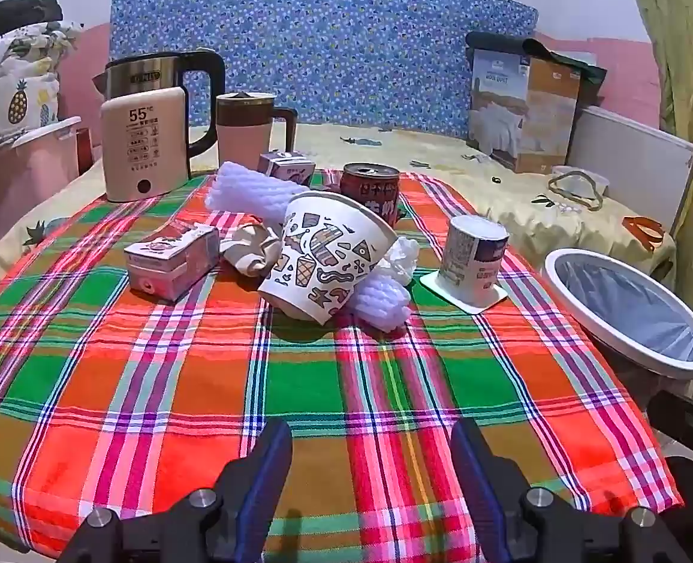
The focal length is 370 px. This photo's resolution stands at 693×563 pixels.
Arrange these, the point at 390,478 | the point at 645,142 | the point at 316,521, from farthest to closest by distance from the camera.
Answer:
the point at 645,142, the point at 390,478, the point at 316,521

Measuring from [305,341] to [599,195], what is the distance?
1273mm

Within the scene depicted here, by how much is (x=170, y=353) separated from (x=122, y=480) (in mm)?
92

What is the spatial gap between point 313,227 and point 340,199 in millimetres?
26

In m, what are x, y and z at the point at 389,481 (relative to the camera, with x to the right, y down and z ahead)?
(0.019, 0.091, 0.150)

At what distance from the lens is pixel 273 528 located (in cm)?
12.8

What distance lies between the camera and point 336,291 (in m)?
0.23

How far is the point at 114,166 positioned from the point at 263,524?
53.6 centimetres

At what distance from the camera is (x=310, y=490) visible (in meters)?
0.14

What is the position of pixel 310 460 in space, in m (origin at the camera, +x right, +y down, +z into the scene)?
(-0.018, 0.083, 0.158)

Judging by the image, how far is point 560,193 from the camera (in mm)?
1081

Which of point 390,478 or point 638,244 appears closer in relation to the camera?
point 390,478

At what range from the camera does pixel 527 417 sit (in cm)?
18.8

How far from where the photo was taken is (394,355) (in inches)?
8.99

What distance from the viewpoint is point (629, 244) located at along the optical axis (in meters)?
0.82

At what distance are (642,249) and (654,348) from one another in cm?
66.7

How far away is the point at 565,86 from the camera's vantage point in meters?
1.15

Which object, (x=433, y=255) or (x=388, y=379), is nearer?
(x=388, y=379)

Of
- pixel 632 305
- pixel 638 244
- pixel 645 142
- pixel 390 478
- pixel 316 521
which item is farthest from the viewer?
pixel 645 142

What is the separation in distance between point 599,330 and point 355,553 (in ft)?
0.92

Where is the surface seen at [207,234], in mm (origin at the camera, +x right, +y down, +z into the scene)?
(-116, -41, 291)

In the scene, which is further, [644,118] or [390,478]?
[644,118]

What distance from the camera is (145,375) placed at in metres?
0.20
